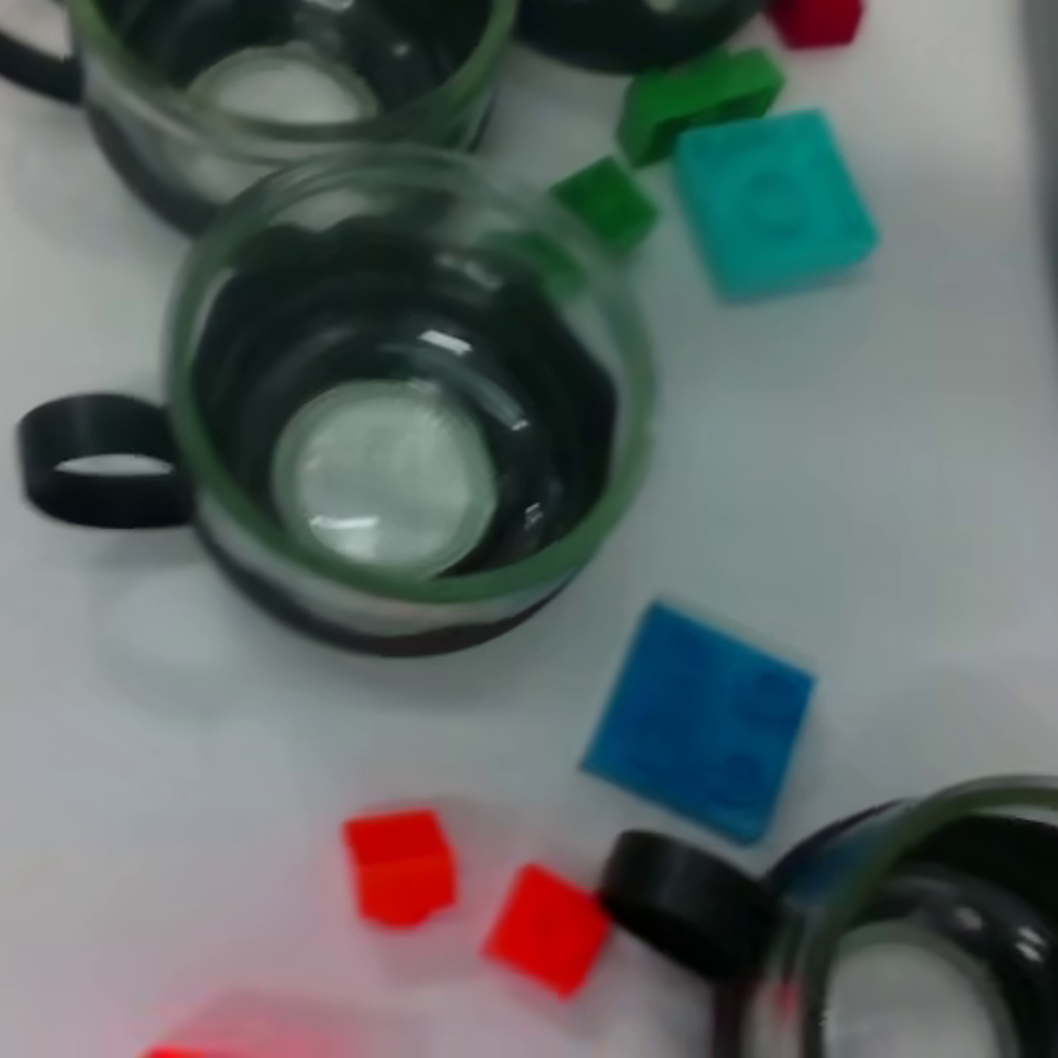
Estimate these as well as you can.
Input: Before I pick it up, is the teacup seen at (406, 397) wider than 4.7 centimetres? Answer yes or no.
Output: yes
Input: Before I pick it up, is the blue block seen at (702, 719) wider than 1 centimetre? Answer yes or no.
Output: yes
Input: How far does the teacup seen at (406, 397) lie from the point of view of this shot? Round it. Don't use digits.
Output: twenty-five centimetres
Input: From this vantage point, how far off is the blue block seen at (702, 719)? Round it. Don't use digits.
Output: twenty-three centimetres
